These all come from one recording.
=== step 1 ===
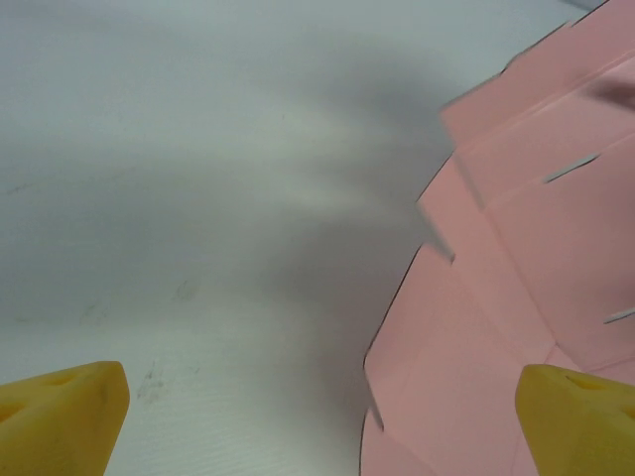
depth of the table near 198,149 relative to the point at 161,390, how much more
4.9 cm.
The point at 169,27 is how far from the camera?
26.5 cm.
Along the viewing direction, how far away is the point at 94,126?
22.4 cm.
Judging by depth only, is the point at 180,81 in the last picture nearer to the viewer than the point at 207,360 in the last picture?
No.
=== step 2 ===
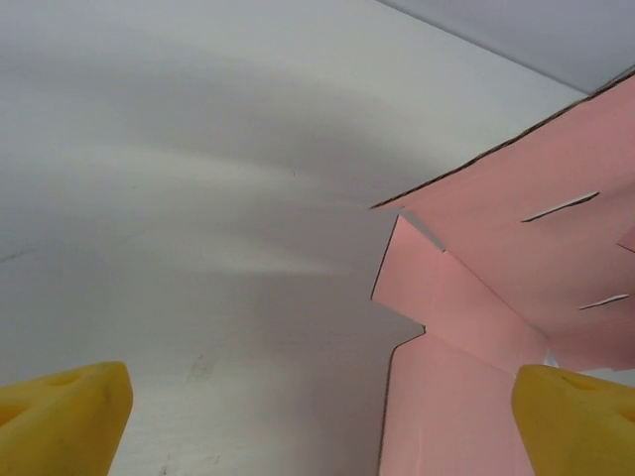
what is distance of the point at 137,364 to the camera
18.1 cm.
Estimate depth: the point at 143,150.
22.7 cm.
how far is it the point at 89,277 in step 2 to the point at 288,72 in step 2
21.8 cm.
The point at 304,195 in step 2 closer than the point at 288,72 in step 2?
Yes.
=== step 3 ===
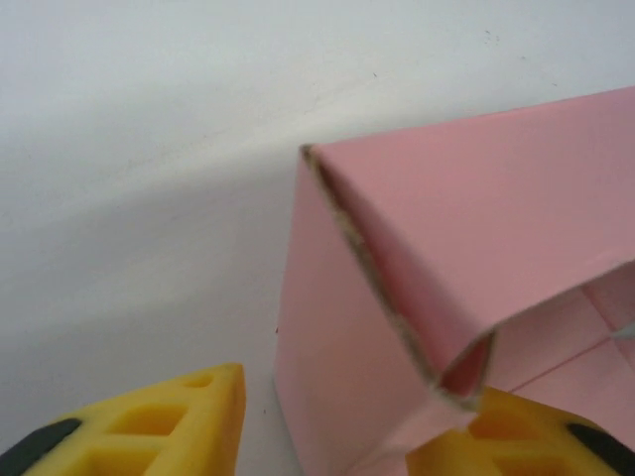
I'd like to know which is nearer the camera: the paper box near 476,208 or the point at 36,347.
The paper box near 476,208.
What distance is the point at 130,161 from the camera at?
16.3 cm.
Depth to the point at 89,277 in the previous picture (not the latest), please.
18.7 cm.
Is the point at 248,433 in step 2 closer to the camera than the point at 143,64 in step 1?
Yes.
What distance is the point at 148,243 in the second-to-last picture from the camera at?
20.7 cm.
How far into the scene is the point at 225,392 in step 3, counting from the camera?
7.7 cm.
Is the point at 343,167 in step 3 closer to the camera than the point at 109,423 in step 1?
Yes.
